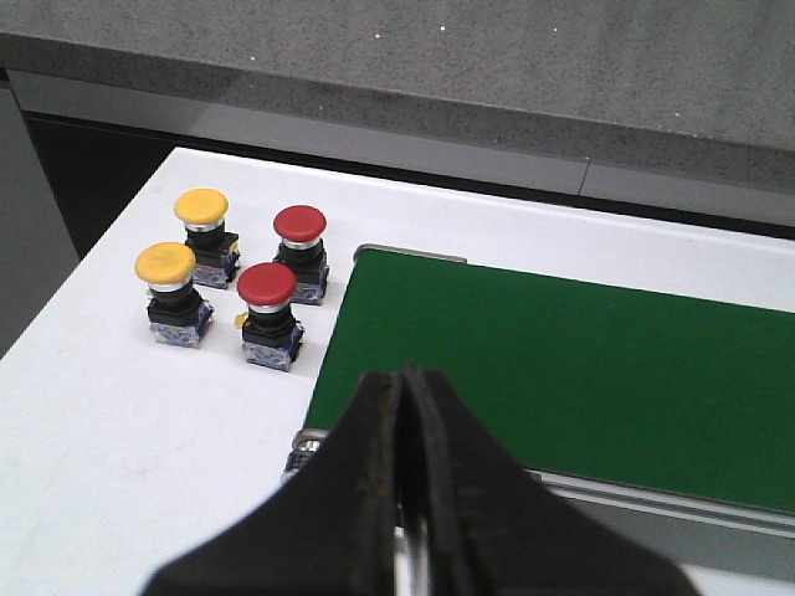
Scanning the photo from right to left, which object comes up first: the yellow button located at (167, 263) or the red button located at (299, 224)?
The red button
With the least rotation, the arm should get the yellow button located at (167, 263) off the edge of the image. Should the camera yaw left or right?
Right
